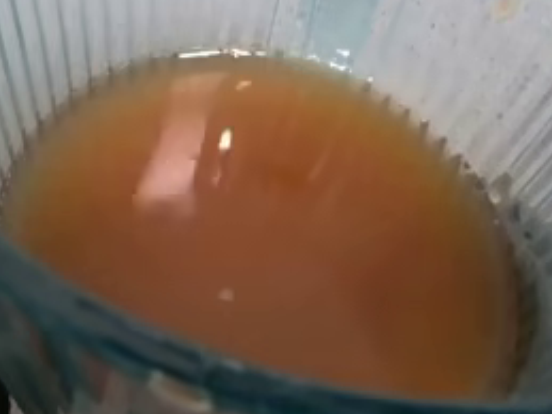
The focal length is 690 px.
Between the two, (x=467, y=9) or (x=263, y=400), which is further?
(x=467, y=9)

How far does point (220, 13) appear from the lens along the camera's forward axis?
0.421 ft

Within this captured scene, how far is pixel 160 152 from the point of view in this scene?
0.394 feet

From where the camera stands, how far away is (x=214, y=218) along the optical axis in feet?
0.38

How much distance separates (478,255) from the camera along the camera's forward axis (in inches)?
4.61

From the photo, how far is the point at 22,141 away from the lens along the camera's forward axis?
0.356 feet

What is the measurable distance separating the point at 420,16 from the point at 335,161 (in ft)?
0.10

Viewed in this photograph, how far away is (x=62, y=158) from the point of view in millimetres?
113

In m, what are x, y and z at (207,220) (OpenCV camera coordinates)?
(-0.012, 0.002, 0.115)

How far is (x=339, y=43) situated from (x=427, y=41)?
1.6 centimetres

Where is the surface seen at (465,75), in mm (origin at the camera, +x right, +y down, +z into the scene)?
(32, -22, 125)

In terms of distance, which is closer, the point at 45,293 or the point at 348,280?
the point at 45,293

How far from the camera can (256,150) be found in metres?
0.12

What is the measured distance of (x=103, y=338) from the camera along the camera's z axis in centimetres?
4.1

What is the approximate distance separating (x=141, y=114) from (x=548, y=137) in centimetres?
6.7

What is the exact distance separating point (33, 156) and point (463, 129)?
75mm

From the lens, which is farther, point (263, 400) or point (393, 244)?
point (393, 244)

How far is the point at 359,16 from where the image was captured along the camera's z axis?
12.9 centimetres

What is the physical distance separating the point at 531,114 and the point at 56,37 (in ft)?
0.25

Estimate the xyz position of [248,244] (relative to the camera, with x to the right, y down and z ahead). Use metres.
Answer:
(-0.005, 0.006, 0.114)

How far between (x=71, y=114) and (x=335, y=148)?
47 mm
